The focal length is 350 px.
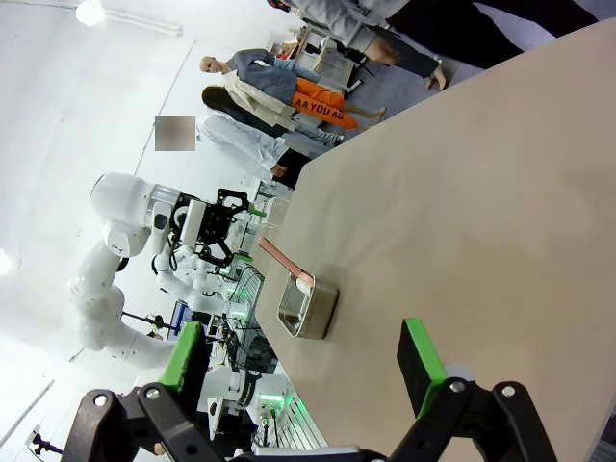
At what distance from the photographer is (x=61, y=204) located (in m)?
3.536

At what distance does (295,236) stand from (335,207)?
277 mm

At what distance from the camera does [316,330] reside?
627 millimetres

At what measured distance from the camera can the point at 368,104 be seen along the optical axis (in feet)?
11.602

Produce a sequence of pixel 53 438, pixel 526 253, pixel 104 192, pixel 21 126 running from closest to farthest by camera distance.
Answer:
pixel 526 253, pixel 104 192, pixel 53 438, pixel 21 126

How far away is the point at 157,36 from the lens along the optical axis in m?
3.655

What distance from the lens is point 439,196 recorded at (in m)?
0.451

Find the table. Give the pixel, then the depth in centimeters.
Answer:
[480,193], 37.3 centimeters

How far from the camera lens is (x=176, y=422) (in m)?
0.079

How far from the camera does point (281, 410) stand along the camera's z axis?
1.030 meters

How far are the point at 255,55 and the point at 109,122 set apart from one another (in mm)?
2223

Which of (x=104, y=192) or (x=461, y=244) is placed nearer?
(x=461, y=244)

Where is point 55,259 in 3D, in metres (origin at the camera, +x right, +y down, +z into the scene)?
(-3.208, 0.281, 3.580)

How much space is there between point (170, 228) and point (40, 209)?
422.4 cm

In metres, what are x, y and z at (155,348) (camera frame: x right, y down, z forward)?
(-0.479, 0.347, 0.975)

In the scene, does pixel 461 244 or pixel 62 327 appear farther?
pixel 62 327

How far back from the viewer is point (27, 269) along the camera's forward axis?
135.47 inches

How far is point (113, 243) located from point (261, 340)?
5.739 ft
